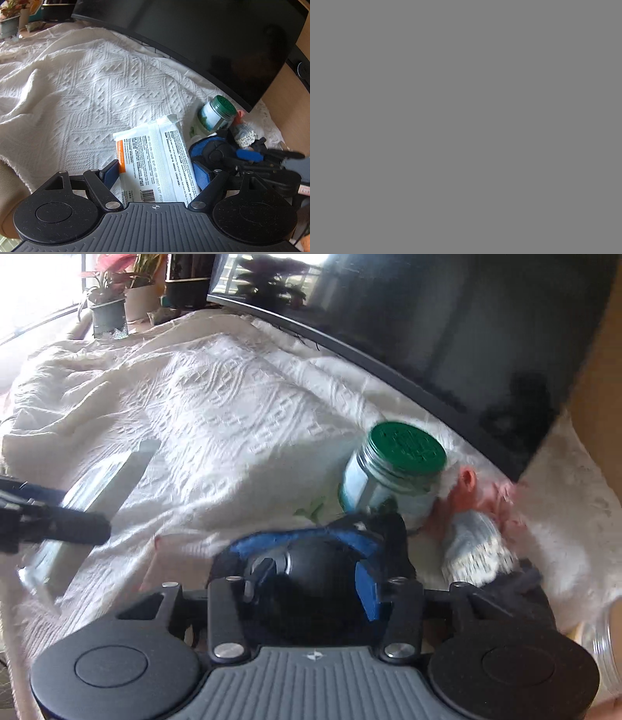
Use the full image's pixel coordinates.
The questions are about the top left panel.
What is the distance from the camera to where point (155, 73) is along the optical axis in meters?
0.303

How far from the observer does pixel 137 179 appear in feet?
0.399

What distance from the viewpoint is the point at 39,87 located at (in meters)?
0.198

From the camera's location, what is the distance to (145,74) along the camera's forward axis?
29.7 centimetres

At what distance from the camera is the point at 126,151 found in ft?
0.446

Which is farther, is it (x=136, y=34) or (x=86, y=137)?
(x=136, y=34)

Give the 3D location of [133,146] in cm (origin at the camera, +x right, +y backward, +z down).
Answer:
(-2.2, -13.8, 1.8)

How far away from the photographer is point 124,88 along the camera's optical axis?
26.5 centimetres

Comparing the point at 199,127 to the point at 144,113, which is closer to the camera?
the point at 144,113

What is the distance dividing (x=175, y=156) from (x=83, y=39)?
0.371 meters

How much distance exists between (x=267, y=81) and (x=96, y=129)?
16.03 inches

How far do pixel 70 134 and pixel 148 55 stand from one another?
1.023 feet

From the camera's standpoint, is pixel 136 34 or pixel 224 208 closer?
pixel 224 208

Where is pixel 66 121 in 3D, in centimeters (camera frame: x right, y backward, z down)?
(-14.4, -20.2, -1.1)

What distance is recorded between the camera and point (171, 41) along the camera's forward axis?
0.341 m

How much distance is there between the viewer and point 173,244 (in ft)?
0.125

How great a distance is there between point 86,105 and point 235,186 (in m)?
0.252
